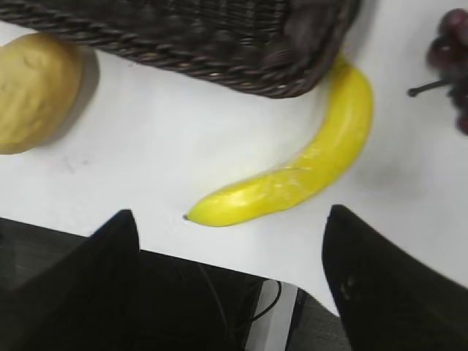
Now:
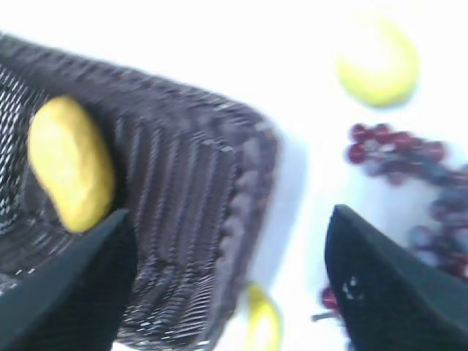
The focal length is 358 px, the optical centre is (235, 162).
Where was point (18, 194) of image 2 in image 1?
out of view
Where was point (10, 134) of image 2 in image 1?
out of view
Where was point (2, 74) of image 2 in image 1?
out of view
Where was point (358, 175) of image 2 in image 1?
out of view
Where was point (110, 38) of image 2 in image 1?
out of view
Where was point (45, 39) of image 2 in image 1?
out of view
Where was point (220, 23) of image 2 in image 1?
out of view
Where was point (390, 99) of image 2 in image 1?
out of view
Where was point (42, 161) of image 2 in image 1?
out of view
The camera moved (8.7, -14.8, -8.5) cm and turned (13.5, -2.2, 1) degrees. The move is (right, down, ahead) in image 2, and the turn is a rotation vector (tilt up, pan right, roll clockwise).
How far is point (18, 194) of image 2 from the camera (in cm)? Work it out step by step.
Match in image 1: out of view, so can't triangulate
Depth by eye ≈ 39.2 cm
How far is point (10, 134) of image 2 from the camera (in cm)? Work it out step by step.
Match in image 1: out of view, so can't triangulate
Depth by eye ≈ 37.5 cm
